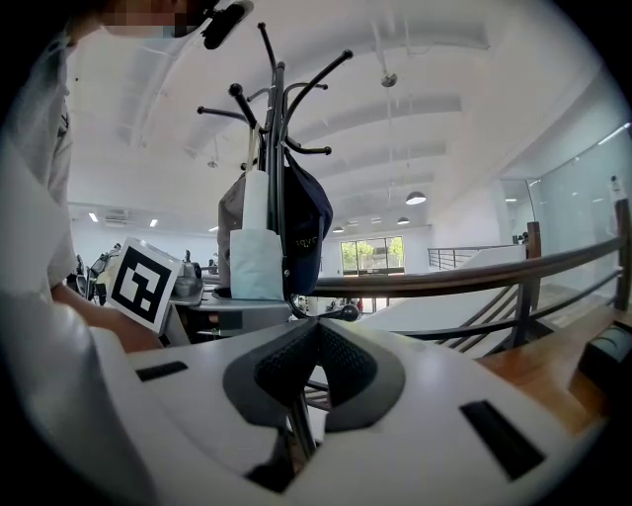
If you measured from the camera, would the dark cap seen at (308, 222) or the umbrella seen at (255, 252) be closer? the umbrella
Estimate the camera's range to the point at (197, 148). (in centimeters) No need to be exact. 227 cm
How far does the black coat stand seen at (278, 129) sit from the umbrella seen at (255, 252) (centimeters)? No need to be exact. 25 cm
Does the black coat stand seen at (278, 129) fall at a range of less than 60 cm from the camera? yes
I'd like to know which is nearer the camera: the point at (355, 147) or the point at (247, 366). the point at (247, 366)
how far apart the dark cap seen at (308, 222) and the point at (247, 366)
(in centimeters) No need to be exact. 24 cm
